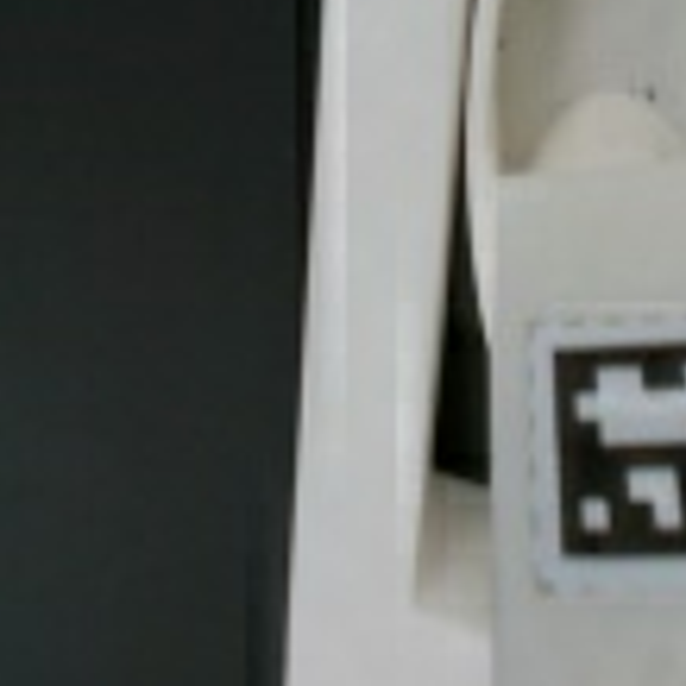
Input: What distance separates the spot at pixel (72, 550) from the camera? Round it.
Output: 21 centimetres
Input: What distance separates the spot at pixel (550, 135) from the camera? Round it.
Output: 16 centimetres
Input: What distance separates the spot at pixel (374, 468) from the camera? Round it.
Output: 16 centimetres
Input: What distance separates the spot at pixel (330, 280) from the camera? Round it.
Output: 15 centimetres
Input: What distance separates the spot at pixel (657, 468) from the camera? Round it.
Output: 10 centimetres
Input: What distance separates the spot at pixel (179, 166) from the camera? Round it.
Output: 19 centimetres
